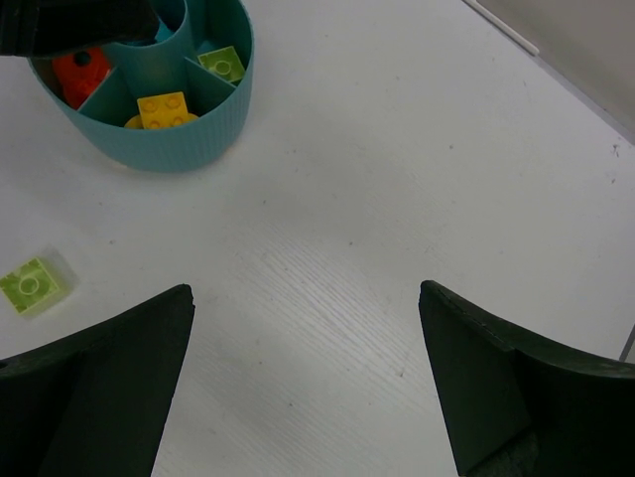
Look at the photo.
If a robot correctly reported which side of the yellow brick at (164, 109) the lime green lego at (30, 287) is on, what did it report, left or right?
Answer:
left
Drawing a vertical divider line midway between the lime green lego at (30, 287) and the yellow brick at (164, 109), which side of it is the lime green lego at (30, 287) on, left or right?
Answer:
left
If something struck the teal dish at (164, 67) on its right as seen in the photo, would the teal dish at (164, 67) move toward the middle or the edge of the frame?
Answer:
the edge
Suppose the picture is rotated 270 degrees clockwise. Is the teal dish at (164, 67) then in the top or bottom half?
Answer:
bottom
